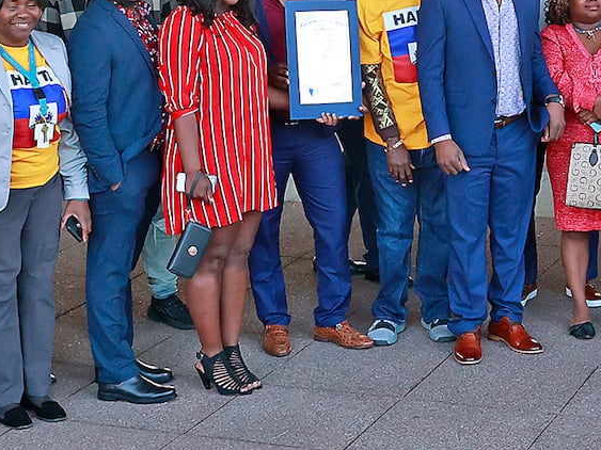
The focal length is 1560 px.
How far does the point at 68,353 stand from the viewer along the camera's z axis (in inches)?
281

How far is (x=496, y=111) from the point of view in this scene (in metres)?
6.70

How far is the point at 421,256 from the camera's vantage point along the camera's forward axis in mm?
7217

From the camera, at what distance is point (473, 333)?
22.6 feet

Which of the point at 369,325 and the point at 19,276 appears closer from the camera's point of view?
the point at 19,276

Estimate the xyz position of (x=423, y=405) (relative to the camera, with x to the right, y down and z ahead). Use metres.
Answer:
(0.50, 0.73, 6.32)

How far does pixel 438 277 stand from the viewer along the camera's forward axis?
7.17m

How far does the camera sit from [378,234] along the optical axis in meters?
7.18

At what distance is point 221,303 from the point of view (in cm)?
661

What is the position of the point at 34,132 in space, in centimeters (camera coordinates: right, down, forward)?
(-99, -35, 591)

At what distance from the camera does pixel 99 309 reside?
640 cm

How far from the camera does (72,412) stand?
638cm

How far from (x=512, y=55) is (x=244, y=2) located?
119 centimetres

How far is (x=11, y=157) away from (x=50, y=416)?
1077mm

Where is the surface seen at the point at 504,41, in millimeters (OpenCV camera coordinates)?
(882, -796, 6683)

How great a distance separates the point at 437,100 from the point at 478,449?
5.23ft

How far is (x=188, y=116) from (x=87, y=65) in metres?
0.45

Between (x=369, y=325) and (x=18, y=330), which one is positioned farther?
(x=369, y=325)

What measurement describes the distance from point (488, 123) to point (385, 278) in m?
0.94

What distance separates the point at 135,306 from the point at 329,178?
57.4 inches
